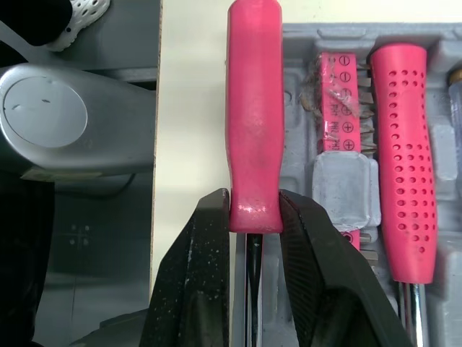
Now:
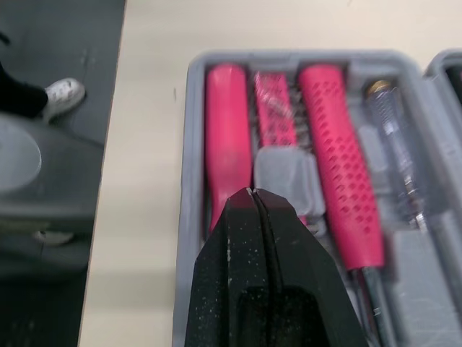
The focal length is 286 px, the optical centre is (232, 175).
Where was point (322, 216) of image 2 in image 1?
[376, 227]
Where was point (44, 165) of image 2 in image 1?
[90, 120]
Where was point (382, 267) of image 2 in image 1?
[430, 284]
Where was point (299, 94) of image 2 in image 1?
[369, 81]
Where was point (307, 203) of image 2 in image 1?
[365, 217]
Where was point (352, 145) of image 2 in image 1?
[422, 155]
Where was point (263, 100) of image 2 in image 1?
[327, 90]
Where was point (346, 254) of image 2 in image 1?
[396, 269]
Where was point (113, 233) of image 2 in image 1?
[171, 221]
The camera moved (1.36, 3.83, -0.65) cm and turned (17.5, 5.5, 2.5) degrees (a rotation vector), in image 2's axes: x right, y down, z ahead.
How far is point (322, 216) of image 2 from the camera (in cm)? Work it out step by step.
Match in image 1: (376, 227)
Lens distortion: small
With the camera's turn undone = (376, 227) rotated by (-17.5, -5.5, -2.5) degrees = (360, 314)
Shift in y = 314 - 216 = 98 px
Pixels from centre = 314 - 175 = 139 px
Depth = (focal length × move down - pixels from centre × move ahead) / shift = (286 × 3.83 - 139 × (-0.65)) / 98 = (1095.38 - (-90.35)) / 98 = 1185.73 / 98 = 12.1 cm
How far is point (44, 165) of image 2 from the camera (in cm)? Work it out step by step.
Match in image 1: (90, 120)
Lens distortion: small
With the camera's turn undone = (90, 120) rotated by (-17.5, -5.5, -2.5) degrees = (55, 215)
Shift in y = 215 - 165 = 50 px
Pixels from centre = 215 - 175 = 40 px
Depth = (focal length × move down - pixels from centre × move ahead) / shift = (286 × 3.83 - 40 × (-0.65)) / 50 = (1095.38 - (-26)) / 50 = 1121.38 / 50 = 22.4 cm
